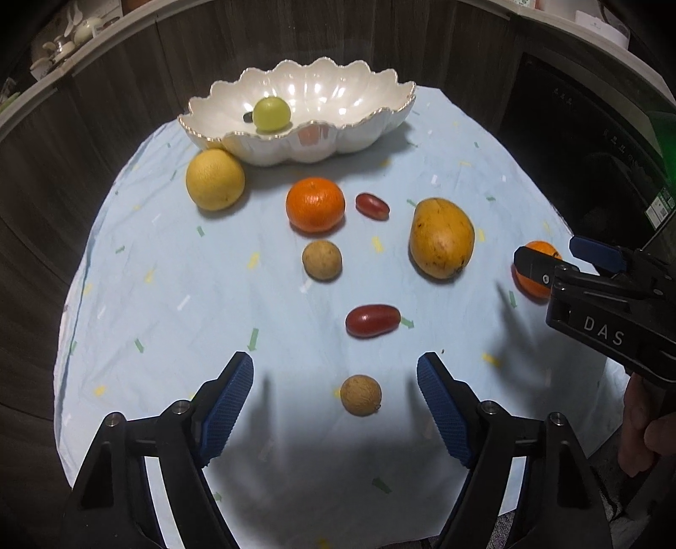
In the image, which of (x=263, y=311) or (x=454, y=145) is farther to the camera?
(x=454, y=145)

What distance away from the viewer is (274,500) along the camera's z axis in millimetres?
108

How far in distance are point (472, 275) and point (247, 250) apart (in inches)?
6.88

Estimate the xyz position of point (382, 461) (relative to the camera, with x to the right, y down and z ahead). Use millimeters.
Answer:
(26, 98, 121)

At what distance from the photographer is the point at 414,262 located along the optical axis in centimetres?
18.6

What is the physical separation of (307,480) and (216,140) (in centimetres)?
26.5

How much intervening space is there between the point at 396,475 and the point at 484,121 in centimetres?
95.7

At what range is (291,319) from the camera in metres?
0.165

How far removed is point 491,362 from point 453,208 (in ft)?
0.373

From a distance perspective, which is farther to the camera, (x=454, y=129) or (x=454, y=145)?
(x=454, y=129)

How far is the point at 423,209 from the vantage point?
18.0 centimetres

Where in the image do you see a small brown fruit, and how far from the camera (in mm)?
(361, 395), 126 mm

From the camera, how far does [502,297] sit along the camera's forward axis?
170 mm

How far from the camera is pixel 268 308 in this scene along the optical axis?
0.169m

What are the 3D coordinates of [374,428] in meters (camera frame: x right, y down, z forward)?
(0.022, 0.080, 0.131)

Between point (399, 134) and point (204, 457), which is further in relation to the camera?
point (399, 134)

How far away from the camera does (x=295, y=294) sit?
0.174 meters

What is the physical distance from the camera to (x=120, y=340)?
0.151m
